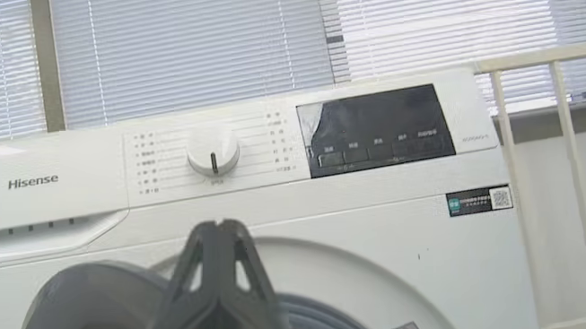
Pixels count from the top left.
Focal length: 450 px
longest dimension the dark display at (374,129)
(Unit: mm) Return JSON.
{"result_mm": 143}

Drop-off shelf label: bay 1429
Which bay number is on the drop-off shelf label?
The drop-off shelf label says bay 1429.

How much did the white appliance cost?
Can't tell from the photo

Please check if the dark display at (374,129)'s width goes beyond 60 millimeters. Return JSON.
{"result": true}

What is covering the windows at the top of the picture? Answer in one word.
Blinds

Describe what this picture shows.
A gripper is in front of a white Hisense washing machine with a round knob and a dark display, with window blinds behind it.

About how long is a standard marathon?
About 42.2 kilometres

